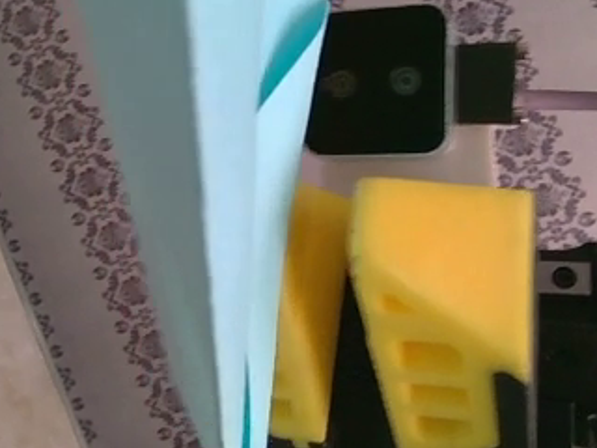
Out of pixel [491, 228] and pixel [187, 101], closest to the camera is pixel [187, 101].
The distance between the lens and pixel [558, 239] is 27.4in.
The depth of pixel [387, 228] is 4.3in.
Pixel [17, 208] is at a depth of 29.3in.
